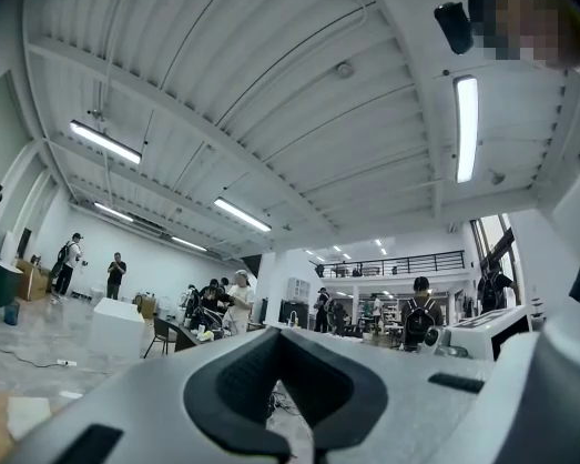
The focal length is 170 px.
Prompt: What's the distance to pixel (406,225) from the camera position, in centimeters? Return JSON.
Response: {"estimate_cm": 262.2}

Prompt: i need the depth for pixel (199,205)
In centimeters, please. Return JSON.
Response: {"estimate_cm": 320.4}

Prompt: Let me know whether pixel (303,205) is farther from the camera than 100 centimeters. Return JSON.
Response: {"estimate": true}

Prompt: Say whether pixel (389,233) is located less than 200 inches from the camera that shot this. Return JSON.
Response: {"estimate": true}

